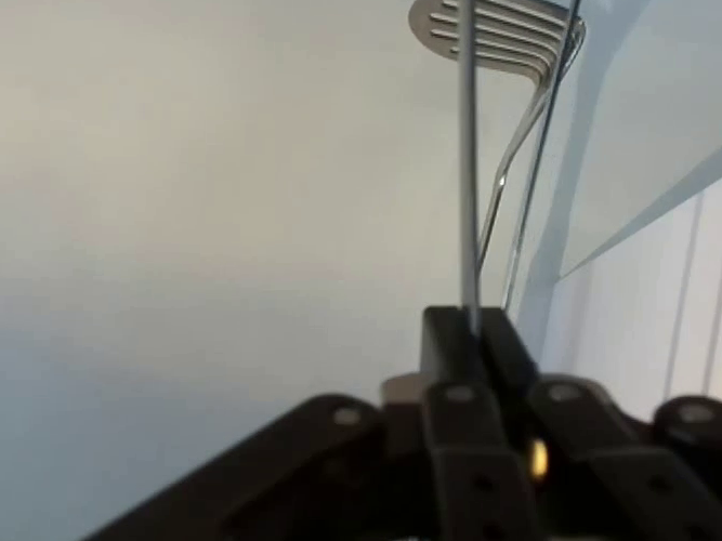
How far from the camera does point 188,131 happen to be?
509mm

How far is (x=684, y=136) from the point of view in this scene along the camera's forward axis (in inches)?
19.82

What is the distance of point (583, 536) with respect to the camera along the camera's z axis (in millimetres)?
104

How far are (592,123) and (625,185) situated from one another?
0.142 ft

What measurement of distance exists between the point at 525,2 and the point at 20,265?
34.2 cm

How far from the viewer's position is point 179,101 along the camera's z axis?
51.2 cm

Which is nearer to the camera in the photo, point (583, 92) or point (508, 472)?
point (508, 472)

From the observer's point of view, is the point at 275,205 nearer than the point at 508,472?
No

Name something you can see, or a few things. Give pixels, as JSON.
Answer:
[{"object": "spoon", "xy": [469, 115]}]

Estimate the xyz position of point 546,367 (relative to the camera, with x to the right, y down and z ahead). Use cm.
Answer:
(10.6, 5.6, 46.6)

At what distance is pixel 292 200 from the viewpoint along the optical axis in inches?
19.75

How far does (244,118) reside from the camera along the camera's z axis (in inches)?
20.07

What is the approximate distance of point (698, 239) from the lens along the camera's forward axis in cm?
28.2

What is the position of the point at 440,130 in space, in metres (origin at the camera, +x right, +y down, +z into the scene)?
(0.049, -0.089, 0.506)

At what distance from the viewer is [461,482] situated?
0.324ft

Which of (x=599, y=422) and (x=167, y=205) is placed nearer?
(x=599, y=422)

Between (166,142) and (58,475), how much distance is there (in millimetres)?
220

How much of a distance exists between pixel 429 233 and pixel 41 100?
268mm
